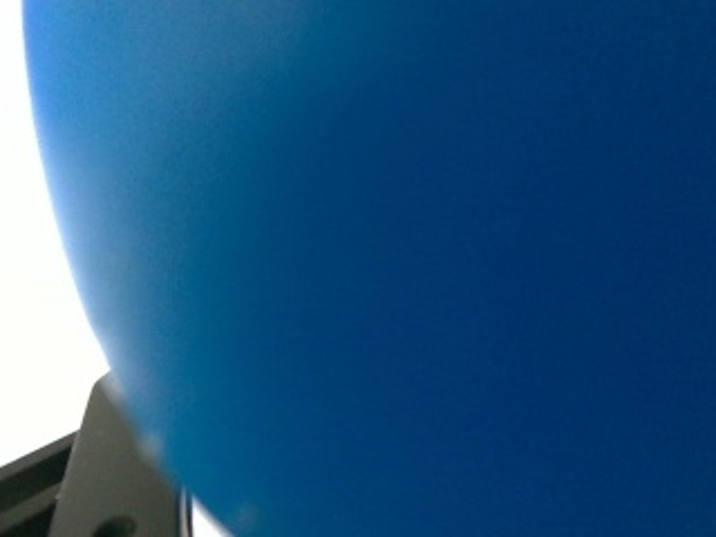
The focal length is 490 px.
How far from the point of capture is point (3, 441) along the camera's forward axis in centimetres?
15.2

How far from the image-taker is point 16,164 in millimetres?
237

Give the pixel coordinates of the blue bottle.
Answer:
(475, 245)

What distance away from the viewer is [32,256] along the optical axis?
200 millimetres

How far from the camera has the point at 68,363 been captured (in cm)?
17.1

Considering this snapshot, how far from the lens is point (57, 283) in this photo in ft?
0.630

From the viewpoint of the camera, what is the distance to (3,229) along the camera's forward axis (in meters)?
0.208

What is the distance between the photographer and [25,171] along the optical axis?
23.4 centimetres
